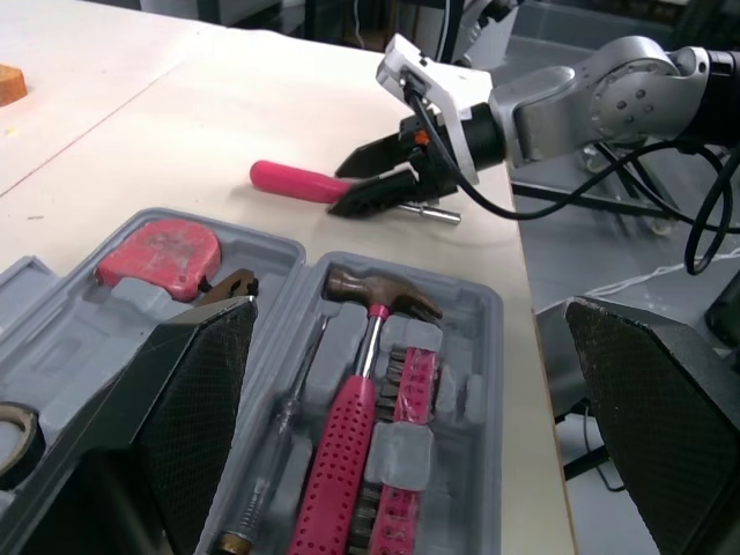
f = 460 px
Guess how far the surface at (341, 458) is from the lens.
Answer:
I'd estimate 7.8 inches.
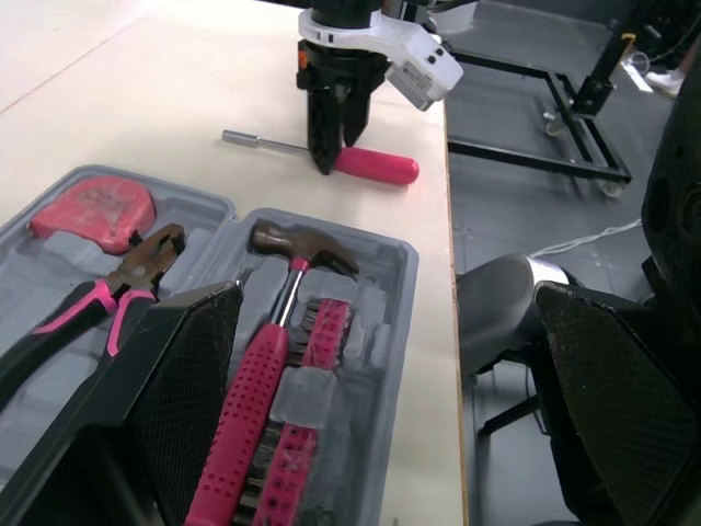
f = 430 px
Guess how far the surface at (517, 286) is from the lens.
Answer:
I'd estimate 14.8 inches.
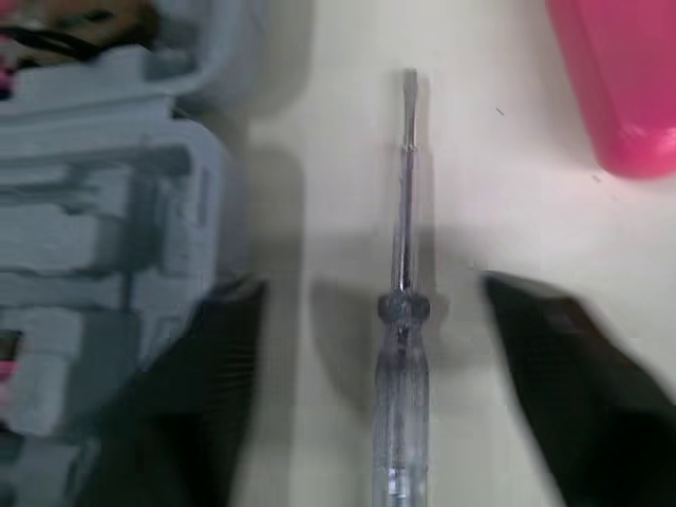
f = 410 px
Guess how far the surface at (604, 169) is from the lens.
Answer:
I'd estimate 3.9 inches.
